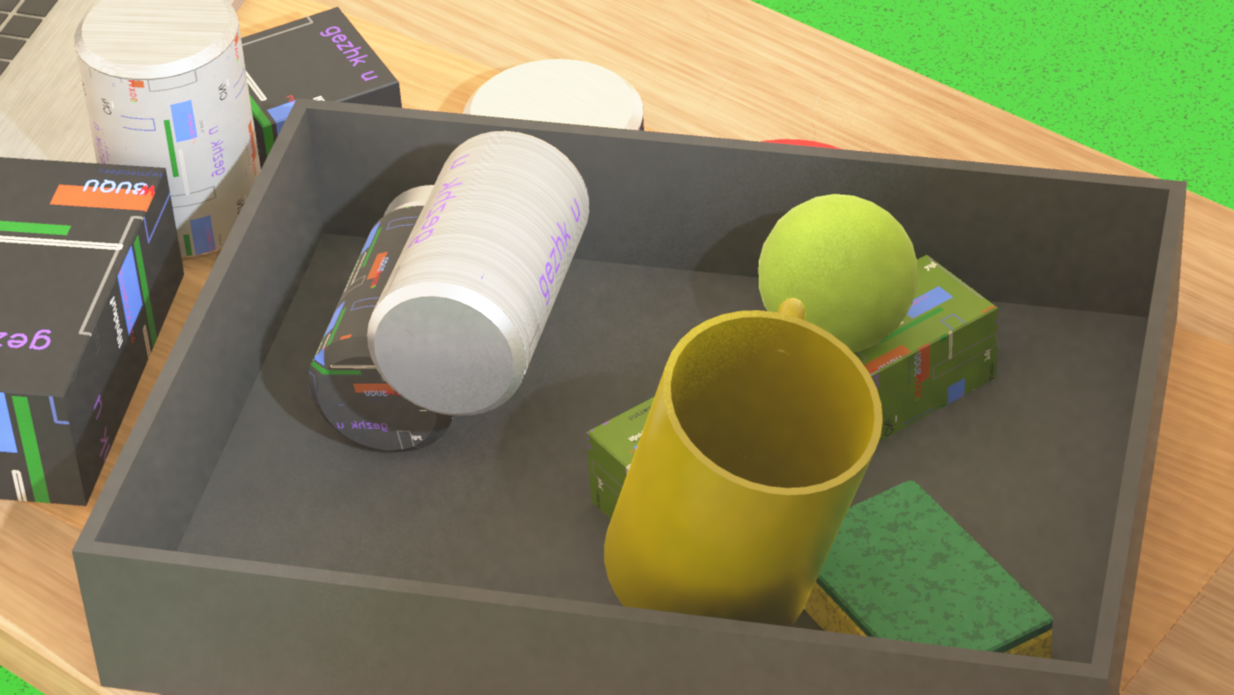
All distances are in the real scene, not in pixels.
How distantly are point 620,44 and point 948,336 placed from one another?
32.1cm

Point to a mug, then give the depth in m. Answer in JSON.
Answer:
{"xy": [760, 431], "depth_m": 1.324}

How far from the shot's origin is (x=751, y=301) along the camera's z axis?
151.5cm

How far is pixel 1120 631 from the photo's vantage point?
1287 mm

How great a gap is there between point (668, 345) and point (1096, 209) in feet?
0.645

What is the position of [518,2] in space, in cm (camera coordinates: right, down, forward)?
(-5.0, -17.5, 171.2)

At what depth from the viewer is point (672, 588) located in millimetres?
1282

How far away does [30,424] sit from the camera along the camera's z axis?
4.629 feet

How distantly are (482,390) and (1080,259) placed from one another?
0.288 m

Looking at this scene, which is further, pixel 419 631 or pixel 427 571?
pixel 427 571

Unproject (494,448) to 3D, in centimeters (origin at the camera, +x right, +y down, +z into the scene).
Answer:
(-5.2, 4.3, 144.8)

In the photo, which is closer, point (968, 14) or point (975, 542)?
point (975, 542)

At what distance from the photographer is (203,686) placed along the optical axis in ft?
4.403

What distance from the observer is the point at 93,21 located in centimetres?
152.2

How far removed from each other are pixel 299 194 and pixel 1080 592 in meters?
0.405

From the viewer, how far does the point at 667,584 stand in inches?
50.45

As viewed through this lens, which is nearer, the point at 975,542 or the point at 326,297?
the point at 975,542

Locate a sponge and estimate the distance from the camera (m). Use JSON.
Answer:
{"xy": [923, 581], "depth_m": 1.331}

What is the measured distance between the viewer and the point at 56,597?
1.397 m
